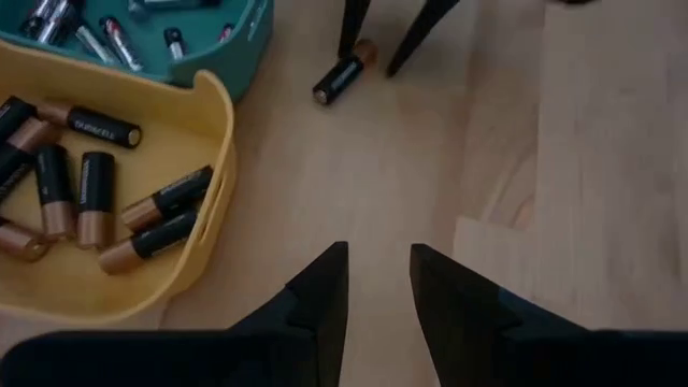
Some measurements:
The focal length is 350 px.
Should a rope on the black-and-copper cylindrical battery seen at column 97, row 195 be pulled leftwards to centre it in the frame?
no
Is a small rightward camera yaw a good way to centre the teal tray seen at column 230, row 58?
no
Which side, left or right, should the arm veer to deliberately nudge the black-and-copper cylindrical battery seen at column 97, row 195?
left
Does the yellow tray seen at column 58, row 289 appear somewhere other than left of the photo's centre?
no
